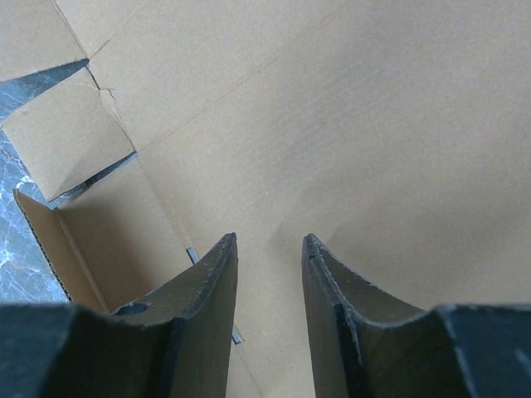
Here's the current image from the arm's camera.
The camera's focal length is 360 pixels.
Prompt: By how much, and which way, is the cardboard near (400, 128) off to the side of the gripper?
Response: Right: 0.059 m.

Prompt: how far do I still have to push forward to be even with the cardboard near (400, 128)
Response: 0.045 m.

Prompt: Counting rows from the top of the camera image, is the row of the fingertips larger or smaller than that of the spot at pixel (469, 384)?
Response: Smaller.

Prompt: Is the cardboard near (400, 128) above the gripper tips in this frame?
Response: Yes.

